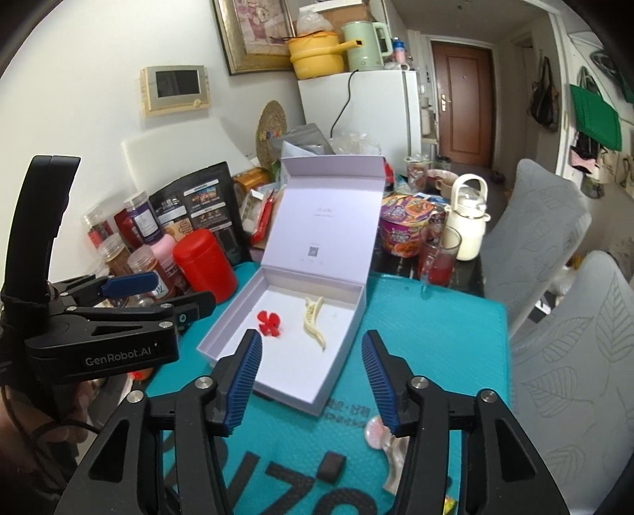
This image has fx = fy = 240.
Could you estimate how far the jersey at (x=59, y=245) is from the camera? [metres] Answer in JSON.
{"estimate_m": null}
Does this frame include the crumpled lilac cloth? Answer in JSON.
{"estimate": false}
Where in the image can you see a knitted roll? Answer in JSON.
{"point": null}
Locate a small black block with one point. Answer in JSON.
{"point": [332, 468]}
